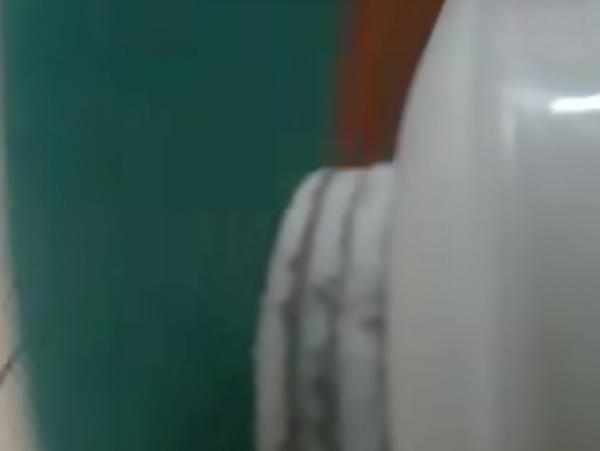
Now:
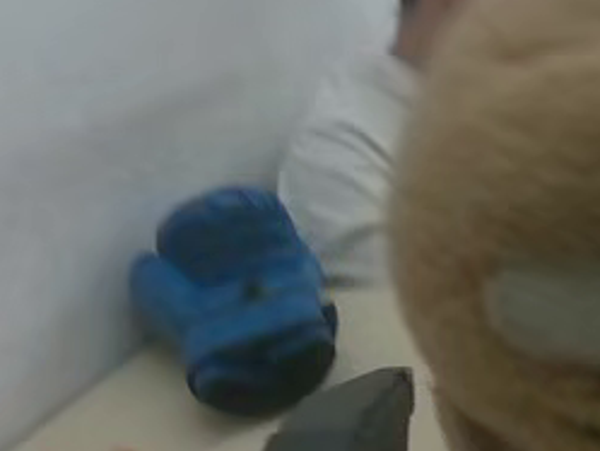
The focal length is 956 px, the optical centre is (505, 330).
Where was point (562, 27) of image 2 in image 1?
out of view
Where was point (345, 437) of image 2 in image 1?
on the gripper
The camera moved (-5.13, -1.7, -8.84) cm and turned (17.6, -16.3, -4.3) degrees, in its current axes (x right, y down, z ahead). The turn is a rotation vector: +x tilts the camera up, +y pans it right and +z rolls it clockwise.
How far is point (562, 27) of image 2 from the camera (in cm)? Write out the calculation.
In image 1: out of view, so can't triangulate
Depth ~ 10.6 cm
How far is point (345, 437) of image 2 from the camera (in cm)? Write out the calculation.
In image 1: it moves with the camera, so can't triangulate
Depth ~ 7.9 cm
